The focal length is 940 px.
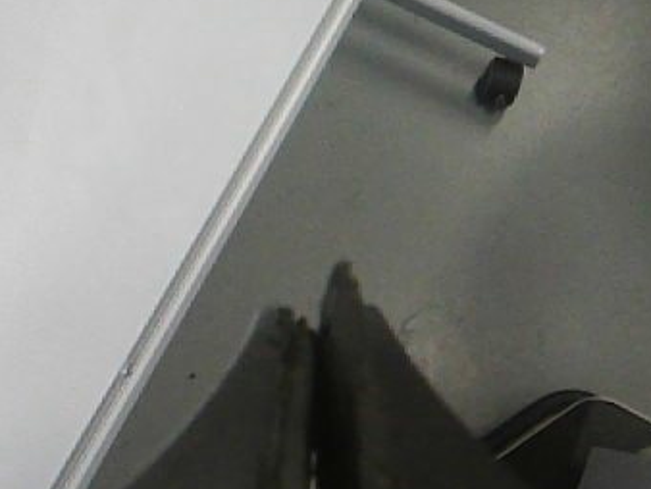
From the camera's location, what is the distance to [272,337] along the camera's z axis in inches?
4.44

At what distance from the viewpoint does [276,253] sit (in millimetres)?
1130

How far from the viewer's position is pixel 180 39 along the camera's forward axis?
372 mm

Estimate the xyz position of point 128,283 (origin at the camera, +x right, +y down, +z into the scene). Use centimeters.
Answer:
(-7.9, 1.6, 38.2)

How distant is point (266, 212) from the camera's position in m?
1.147

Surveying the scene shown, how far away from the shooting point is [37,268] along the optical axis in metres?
0.342

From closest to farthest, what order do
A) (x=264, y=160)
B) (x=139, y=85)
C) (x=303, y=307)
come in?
(x=139, y=85)
(x=264, y=160)
(x=303, y=307)

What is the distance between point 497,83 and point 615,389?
40.0 centimetres

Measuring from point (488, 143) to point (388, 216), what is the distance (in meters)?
0.172

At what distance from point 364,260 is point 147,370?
74.8 centimetres

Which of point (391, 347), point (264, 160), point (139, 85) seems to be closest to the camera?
point (391, 347)

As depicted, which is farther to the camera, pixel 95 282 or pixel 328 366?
pixel 95 282

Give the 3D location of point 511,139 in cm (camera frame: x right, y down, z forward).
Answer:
(24.1, -13.6, 121.9)

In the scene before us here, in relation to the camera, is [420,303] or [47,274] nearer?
[47,274]

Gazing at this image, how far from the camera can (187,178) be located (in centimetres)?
39.5

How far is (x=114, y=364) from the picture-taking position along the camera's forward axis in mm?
389

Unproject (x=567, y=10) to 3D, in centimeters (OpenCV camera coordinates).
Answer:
(33.6, -32.5, 129.4)

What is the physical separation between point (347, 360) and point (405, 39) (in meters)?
1.187

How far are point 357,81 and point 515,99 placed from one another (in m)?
0.208

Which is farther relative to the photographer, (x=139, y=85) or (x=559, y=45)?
(x=559, y=45)

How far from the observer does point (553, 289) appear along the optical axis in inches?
45.48

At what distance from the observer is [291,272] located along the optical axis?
112.5 centimetres

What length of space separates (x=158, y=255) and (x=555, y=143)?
36.20 inches
